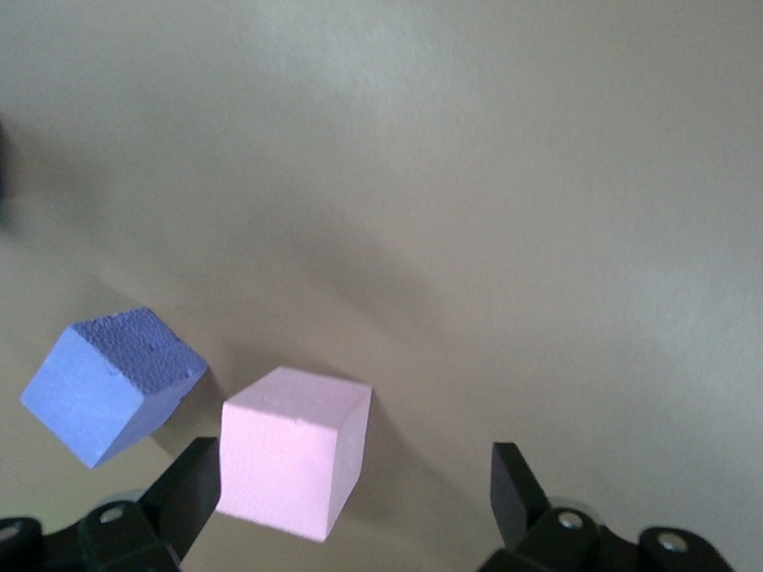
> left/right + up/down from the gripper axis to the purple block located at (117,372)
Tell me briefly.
Jog 13.1 cm left and 1.2 cm up.
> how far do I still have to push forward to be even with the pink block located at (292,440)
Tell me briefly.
It's 5.2 cm.
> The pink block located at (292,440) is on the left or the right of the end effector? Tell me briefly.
From what I can see, left.
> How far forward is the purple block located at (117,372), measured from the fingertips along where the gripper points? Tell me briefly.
7.9 cm along the approach axis.
